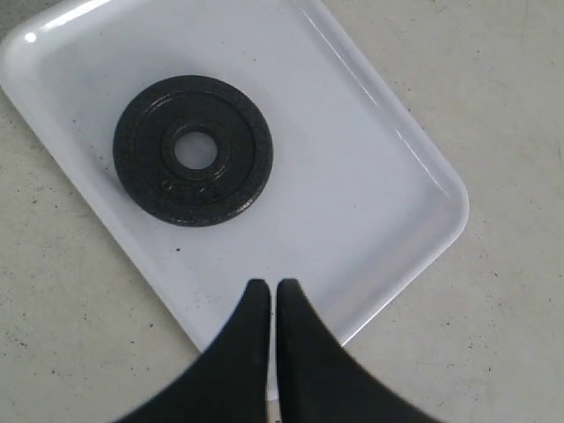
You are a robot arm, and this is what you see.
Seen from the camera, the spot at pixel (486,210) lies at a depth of 0.304 m.
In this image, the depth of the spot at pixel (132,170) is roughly 0.246 m.
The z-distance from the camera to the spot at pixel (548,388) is 0.286 m.
